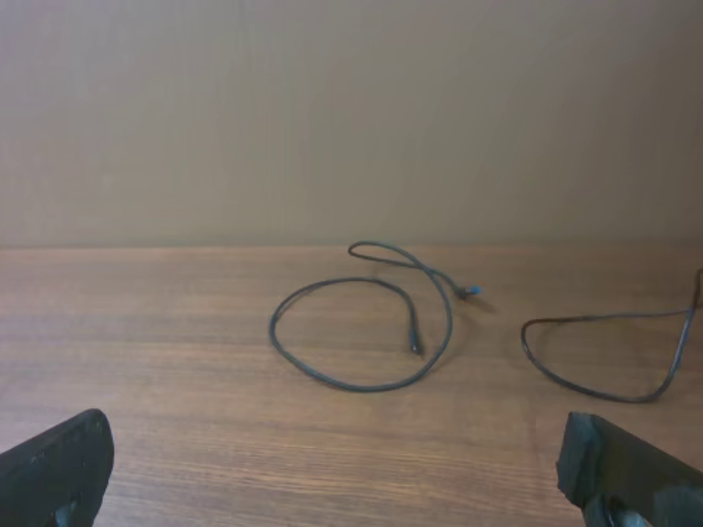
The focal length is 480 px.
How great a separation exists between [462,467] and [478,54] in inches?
17.10

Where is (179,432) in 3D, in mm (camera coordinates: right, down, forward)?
(-129, 127, 354)

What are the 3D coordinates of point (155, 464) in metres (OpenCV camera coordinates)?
(-0.136, 0.140, 0.326)

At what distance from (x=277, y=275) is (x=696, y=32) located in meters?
0.523

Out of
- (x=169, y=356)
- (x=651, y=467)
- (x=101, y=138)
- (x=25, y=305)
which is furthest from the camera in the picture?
(x=101, y=138)

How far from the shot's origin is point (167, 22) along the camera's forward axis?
556mm

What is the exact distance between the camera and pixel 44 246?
2.385 feet

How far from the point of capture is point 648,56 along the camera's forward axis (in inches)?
20.13

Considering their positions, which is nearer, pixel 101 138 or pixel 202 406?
pixel 202 406

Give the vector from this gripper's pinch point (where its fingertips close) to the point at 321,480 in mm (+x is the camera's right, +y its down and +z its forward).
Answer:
(-18, 106, 212)

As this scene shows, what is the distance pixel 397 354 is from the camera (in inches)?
16.58

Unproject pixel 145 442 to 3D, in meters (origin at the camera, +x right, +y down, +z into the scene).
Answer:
(-0.151, 0.132, 0.345)

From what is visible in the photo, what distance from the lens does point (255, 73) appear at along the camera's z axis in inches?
22.51

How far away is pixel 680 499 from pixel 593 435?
0.069ft

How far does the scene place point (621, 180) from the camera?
22.62 inches

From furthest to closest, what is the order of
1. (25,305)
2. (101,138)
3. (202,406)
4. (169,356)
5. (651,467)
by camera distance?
(101,138) → (25,305) → (169,356) → (202,406) → (651,467)

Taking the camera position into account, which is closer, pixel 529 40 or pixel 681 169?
pixel 529 40

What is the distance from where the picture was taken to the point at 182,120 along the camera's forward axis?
610mm

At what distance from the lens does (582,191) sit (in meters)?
0.587

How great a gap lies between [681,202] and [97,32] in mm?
742

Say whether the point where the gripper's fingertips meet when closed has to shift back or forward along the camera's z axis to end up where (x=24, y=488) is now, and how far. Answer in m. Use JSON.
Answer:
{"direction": "back", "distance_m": 0.027}

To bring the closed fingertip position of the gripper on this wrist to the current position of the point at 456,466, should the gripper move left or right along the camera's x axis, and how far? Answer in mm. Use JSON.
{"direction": "right", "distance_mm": 70}

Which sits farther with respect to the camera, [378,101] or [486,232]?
[486,232]

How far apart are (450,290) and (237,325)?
0.746 feet

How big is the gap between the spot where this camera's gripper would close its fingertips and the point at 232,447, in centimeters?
27.4

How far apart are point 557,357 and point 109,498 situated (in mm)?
353

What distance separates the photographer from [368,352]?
0.428m
